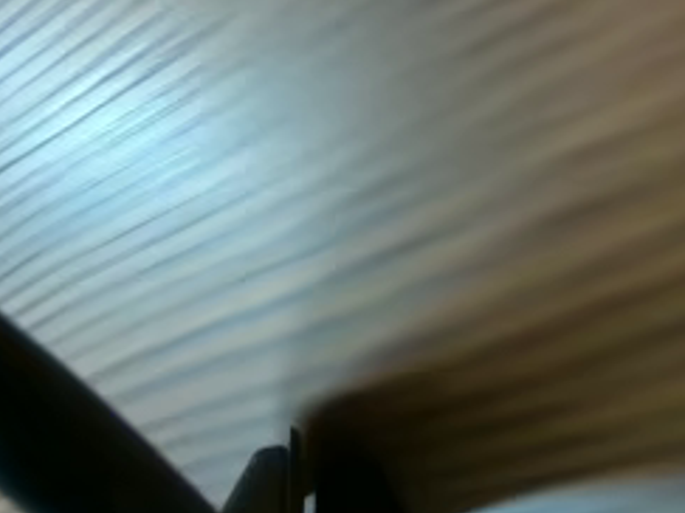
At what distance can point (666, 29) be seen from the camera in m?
0.068

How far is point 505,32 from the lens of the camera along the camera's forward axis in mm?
72

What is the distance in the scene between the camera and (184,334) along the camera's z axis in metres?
0.097

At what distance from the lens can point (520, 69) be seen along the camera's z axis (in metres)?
0.073

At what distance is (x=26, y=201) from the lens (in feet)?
0.317

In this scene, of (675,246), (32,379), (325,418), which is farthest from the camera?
(325,418)

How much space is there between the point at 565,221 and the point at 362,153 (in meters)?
0.018

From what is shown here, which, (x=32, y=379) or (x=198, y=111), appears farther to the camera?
(x=198, y=111)

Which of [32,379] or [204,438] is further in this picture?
[204,438]

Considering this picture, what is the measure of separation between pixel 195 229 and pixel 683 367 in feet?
0.153

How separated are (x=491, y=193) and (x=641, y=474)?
3.0 centimetres

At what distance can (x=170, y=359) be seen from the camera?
0.327ft

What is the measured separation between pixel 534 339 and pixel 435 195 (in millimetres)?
16

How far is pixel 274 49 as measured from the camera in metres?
0.079

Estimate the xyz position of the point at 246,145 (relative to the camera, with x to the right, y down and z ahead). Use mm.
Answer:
(-9, -10, 84)

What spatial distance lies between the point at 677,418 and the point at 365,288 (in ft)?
0.098

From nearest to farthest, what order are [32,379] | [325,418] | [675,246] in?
[32,379] < [675,246] < [325,418]

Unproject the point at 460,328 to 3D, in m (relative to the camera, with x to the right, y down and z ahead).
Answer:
(0.011, 0.006, 0.086)

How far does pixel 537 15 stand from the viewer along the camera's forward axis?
7.0 cm

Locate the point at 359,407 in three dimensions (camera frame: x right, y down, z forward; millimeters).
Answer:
(2, 15, 94)

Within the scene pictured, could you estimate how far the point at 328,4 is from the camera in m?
0.075
